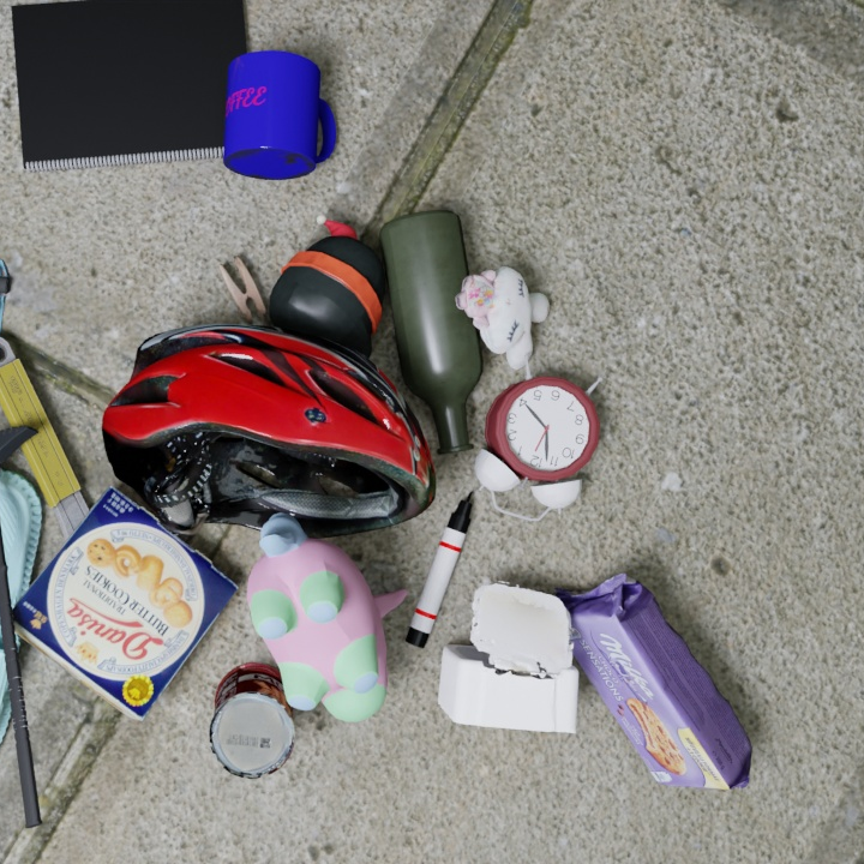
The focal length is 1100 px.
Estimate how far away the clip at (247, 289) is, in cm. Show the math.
Edges: (232, 258), (265, 322)
Physical size across the view ≈ 6.5 cm
Size in the image = √((265 - 232)² + (322 - 258)²) = 72 px
Distance = focal length × physical size / size in the image = 1100 × 6.5 / 72 = 99.3 cm
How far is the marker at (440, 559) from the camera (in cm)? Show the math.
Edges: (473, 491), (416, 645)
Physical size across the view ≈ 14.7 cm
Size in the image = √((473 - 416)² + (645 - 491)²) = 164 px
Distance = focal length × physical size / size in the image = 1100 × 14.7 / 164 = 98.6 cm
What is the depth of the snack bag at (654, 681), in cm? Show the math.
Edges: (590, 589), (723, 789)
Physical size across the view ≈ 20.7 cm
Size in the image = √((723 - 590)² + (789 - 589)²) = 240 px
Distance = focal length × physical size / size in the image = 1100 × 20.7 / 240 = 94.9 cm
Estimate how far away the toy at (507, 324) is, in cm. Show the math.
Edges: (461, 283), (533, 348)
Physical size across the view ≈ 8.2 cm
Size in the image = √((533 - 461)² + (348 - 283)²) = 97 px
Distance = focal length × physical size / size in the image = 1100 × 8.2 / 97 = 93.0 cm
